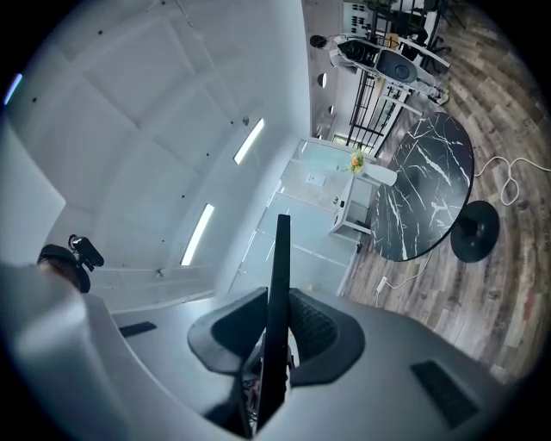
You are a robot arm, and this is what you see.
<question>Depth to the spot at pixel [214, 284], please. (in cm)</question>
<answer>318.2</answer>
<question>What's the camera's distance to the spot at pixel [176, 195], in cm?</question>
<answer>228.4</answer>
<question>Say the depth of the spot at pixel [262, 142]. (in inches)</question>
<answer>145.9</answer>
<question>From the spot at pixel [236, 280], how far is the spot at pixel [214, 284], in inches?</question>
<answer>28.9</answer>
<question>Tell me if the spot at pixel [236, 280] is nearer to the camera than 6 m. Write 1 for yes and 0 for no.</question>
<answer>1</answer>
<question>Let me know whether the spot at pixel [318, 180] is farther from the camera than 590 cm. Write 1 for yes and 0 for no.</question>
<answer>0</answer>
